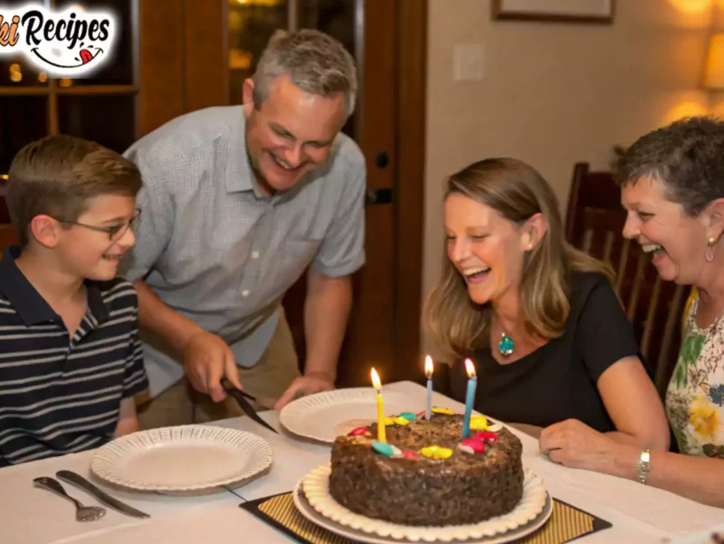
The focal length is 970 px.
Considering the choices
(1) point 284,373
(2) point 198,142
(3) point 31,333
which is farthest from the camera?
(1) point 284,373

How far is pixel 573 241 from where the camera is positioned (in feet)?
9.63

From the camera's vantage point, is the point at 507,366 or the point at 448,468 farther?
the point at 507,366

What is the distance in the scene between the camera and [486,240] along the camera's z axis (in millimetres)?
1876

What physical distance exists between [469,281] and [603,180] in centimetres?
116

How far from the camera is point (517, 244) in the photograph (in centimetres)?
190

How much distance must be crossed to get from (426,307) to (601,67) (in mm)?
2652

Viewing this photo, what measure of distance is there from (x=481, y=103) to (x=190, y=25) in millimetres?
1284

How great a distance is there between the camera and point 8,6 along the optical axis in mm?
2969

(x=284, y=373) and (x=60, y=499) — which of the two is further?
(x=284, y=373)

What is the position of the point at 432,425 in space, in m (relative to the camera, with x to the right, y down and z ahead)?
(0.10, 0.22, 1.37)

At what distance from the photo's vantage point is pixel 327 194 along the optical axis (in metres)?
2.38

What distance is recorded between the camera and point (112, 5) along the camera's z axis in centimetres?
318

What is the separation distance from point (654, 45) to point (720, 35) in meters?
0.30

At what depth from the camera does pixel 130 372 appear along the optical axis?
199 centimetres

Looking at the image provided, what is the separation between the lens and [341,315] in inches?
98.2

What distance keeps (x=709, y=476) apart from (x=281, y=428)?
2.32ft

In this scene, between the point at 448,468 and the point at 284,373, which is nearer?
the point at 448,468

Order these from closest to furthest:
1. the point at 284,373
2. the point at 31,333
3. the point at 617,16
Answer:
the point at 31,333, the point at 284,373, the point at 617,16

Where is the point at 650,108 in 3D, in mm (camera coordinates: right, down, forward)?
(1360, -768, 4535)

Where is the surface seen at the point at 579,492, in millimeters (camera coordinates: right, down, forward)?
(315, 320, 1397)

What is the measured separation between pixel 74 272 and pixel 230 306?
57 centimetres

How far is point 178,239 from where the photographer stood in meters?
2.24
